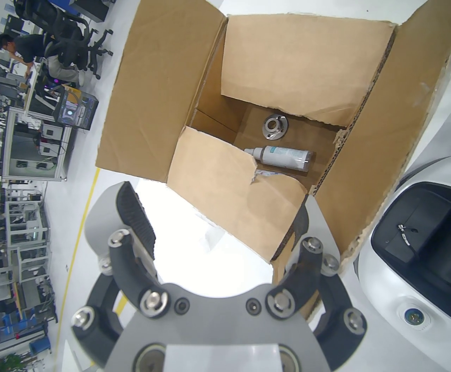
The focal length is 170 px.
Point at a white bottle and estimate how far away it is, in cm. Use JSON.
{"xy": [284, 157], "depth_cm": 32.2}
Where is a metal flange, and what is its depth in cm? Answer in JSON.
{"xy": [276, 127], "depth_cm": 34.1}
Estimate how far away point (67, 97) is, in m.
2.044
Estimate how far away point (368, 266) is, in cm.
50.1
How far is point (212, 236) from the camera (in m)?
0.461
